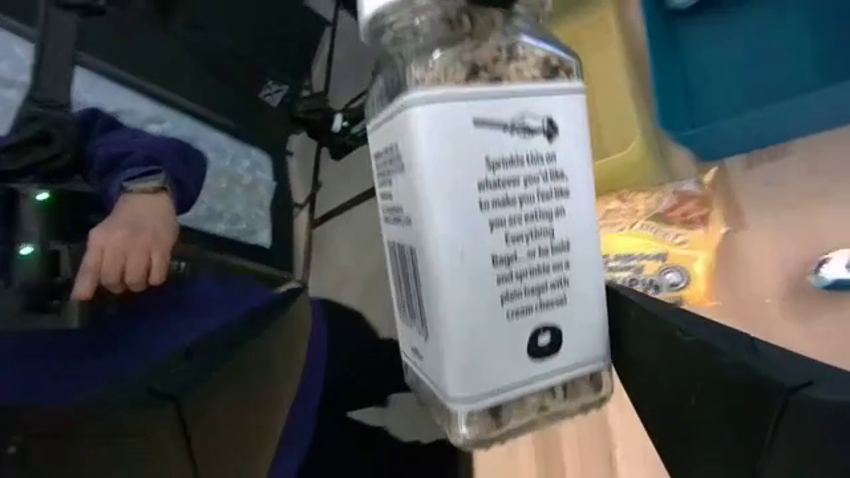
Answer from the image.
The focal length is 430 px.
**For alignment with the seasoning jar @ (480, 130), how much vertical motion in the tool frame does the gripper need (cm)? Digits only. Positive means up.**
4.6

